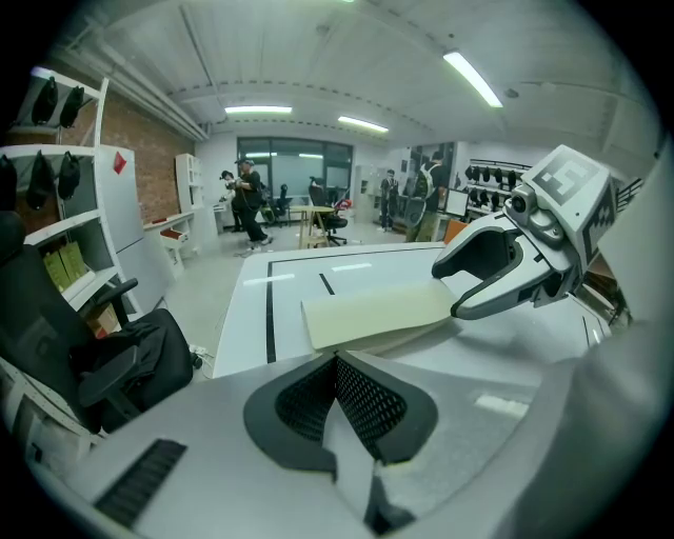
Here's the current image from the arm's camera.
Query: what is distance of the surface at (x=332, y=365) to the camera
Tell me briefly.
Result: In camera coordinates, the surface at (x=332, y=365) has a depth of 9.3 cm.
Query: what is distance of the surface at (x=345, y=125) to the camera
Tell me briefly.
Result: In camera coordinates, the surface at (x=345, y=125) has a depth of 353.0 cm.
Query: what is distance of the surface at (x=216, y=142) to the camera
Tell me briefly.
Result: In camera coordinates, the surface at (x=216, y=142) has a depth of 284.4 cm.
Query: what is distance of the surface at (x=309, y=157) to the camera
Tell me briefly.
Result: In camera coordinates, the surface at (x=309, y=157) has a depth of 410.6 cm.
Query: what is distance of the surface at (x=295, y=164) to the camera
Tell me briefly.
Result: In camera coordinates, the surface at (x=295, y=164) has a depth of 408.0 cm.
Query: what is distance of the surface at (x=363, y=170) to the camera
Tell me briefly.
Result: In camera coordinates, the surface at (x=363, y=170) has a depth of 427.2 cm.
